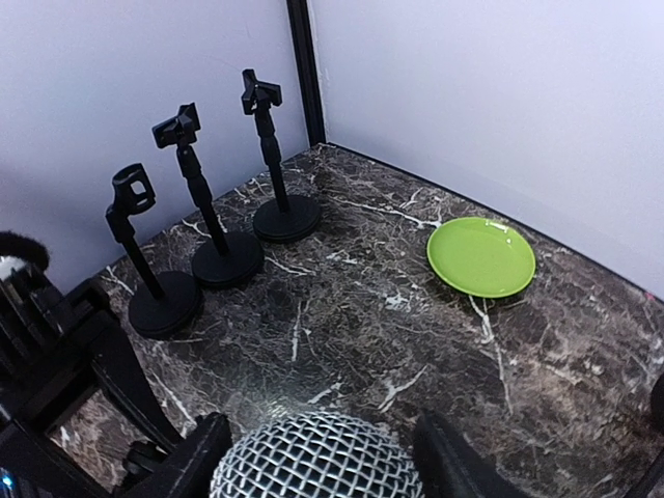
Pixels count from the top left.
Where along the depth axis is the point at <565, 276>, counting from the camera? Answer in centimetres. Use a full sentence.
From the viewpoint of this photo, the point at <565, 276> is 41.0 cm away.
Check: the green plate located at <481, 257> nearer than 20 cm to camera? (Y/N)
N.
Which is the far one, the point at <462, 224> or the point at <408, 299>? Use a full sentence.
Between the point at <462, 224> and the point at <408, 299>, the more distant from the lens is the point at <462, 224>.
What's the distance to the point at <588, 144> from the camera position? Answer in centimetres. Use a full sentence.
The depth at the point at <588, 144> is 37.2 cm.
